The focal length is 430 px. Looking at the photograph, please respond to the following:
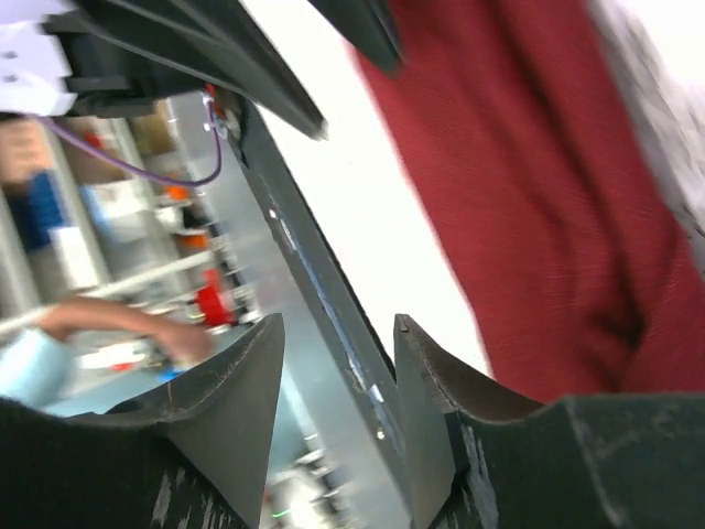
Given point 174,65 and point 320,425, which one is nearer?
point 174,65

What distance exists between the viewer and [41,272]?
7.152 ft

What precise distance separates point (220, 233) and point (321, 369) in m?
0.481

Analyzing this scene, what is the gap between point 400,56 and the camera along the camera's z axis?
5.26 inches

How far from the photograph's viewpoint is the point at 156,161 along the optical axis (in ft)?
7.752

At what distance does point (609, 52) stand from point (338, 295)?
0.296 m

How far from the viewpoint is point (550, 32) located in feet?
0.357

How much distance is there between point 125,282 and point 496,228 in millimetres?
2255

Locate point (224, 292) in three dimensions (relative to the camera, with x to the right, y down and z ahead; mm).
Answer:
(-325, 64, 1068)

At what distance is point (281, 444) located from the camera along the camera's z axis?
101.9cm

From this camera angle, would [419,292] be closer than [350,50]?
No

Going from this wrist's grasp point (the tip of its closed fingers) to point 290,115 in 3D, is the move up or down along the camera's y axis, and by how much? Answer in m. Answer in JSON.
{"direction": "up", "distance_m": 0.064}

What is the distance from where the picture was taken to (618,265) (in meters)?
0.110

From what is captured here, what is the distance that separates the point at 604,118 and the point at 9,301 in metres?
2.562

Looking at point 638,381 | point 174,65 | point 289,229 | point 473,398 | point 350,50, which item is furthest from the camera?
point 289,229

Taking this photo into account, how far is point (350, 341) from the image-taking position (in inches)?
15.53

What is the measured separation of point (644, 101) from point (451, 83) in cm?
5.5

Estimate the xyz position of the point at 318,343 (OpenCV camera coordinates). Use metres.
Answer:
(-0.042, 0.087, 0.495)

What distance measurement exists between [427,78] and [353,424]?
0.425m

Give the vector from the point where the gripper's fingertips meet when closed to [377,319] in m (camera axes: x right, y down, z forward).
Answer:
(0.022, 0.019, 0.168)

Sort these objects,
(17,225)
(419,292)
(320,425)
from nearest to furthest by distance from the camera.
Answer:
(419,292) → (320,425) → (17,225)

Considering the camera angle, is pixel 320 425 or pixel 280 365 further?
pixel 320 425

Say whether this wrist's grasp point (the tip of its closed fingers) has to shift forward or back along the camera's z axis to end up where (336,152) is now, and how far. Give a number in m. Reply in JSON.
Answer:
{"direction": "forward", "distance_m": 0.124}

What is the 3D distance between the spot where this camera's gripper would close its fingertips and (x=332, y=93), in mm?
156

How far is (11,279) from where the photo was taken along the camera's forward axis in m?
2.009

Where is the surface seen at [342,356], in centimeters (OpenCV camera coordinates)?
(-1.3, 8.7, 42.2)

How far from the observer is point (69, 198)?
2155 millimetres
